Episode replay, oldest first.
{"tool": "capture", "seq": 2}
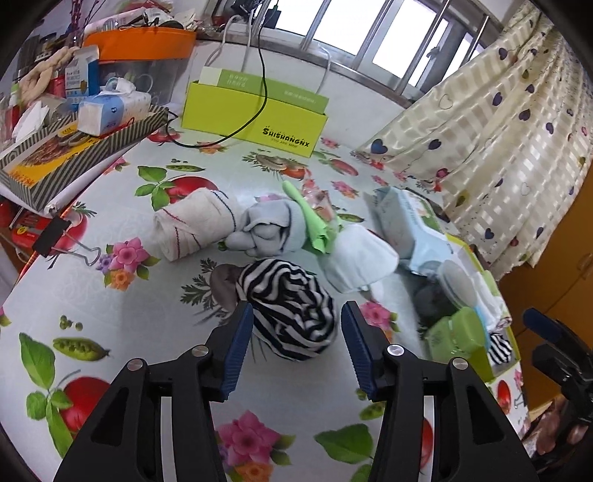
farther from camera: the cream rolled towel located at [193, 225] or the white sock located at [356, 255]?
The white sock
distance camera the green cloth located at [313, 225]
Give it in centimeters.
22.0 cm
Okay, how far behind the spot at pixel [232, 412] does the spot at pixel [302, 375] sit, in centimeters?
3.6 cm
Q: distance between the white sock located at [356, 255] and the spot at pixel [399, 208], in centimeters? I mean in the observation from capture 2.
14.1 cm
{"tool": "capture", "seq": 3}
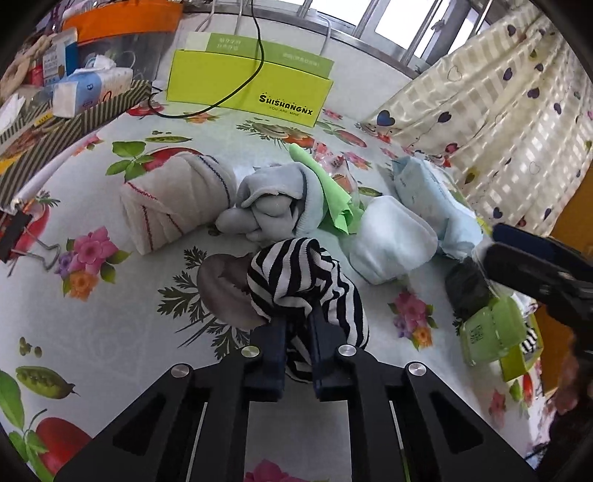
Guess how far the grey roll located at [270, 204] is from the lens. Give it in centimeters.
13.5 cm
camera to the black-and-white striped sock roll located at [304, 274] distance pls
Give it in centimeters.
11.3 cm
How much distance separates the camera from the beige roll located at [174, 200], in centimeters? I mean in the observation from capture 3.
11.1 cm
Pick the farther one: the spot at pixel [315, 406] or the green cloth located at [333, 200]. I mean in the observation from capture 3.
The green cloth located at [333, 200]
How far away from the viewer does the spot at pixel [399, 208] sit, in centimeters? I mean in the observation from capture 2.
29.7 cm
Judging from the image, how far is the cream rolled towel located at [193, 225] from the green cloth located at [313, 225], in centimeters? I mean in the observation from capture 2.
11.2 cm
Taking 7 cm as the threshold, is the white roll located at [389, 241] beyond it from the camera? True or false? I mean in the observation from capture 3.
True
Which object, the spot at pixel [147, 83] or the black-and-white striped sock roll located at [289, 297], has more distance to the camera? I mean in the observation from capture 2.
The spot at pixel [147, 83]
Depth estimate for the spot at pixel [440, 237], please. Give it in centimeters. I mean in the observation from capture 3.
20.5 cm
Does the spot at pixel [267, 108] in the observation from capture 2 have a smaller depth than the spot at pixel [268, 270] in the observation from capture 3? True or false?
False
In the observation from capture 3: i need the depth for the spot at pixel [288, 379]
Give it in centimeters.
10.8 cm
